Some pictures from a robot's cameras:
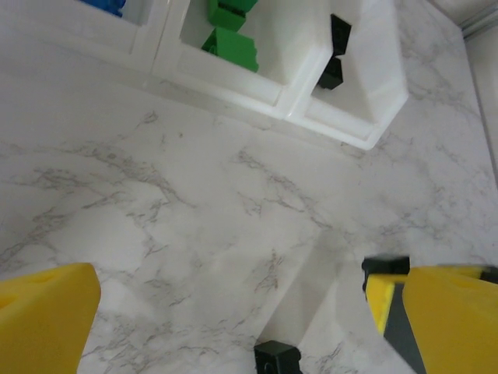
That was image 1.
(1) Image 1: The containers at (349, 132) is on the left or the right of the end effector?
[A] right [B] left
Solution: [A]
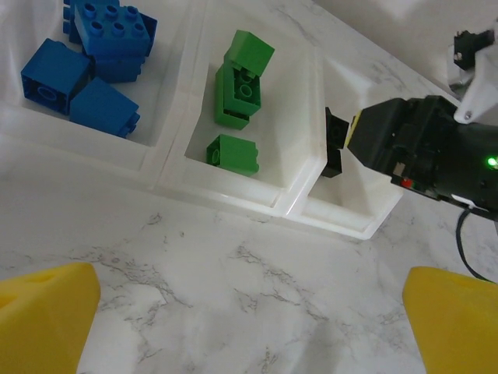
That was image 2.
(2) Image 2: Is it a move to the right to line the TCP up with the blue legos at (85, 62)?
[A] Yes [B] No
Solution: [B]
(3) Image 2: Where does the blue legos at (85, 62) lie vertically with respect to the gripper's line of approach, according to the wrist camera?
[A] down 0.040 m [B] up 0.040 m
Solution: [B]
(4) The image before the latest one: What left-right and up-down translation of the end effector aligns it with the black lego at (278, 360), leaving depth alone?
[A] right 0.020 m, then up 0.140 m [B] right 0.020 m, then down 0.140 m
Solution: [B]
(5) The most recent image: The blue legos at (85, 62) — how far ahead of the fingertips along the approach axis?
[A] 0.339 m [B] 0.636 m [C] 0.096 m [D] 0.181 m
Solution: [D]
